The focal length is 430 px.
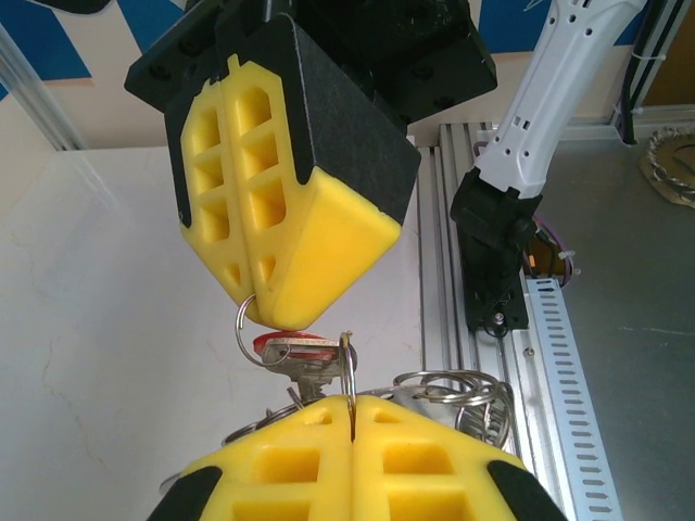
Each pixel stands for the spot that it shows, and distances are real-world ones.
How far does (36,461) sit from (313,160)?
0.561 metres

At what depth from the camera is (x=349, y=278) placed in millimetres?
108

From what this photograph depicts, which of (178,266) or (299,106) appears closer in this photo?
(299,106)

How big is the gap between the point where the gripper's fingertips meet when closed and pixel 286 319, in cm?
2.8

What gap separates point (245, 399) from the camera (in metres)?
0.487

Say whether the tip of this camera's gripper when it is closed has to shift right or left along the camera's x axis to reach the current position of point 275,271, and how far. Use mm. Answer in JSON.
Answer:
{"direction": "left", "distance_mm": 18}

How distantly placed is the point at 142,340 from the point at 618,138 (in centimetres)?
78.4

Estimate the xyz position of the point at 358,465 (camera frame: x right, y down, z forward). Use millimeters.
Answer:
(2, 31, 65)

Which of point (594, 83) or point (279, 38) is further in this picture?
point (594, 83)

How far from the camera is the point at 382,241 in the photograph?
0.108 meters

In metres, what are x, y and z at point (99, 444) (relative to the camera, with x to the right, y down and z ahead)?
(-0.278, 0.206, 0.472)

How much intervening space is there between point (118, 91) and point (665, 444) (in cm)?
94.2

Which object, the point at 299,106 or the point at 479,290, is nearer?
the point at 299,106

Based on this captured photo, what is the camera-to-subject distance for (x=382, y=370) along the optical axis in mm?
492

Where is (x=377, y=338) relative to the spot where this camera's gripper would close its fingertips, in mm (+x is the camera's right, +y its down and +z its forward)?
(34, 60, 425)

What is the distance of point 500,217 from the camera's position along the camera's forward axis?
17.49 inches

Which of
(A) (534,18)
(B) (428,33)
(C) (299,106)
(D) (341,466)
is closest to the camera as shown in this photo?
(D) (341,466)

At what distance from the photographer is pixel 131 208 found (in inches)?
27.99

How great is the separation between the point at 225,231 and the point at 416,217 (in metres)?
0.540

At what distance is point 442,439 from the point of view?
0.235ft

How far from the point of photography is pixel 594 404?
1.462ft

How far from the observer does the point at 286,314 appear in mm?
102

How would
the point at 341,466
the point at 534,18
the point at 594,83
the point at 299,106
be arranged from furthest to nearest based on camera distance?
1. the point at 594,83
2. the point at 534,18
3. the point at 299,106
4. the point at 341,466

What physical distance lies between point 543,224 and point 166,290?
1.746 ft

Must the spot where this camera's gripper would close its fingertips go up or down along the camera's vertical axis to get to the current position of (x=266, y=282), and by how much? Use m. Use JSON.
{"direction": "up", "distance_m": 0.030}

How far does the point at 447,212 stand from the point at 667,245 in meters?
0.288

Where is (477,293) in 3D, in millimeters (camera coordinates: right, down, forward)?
(161, 42, 532)
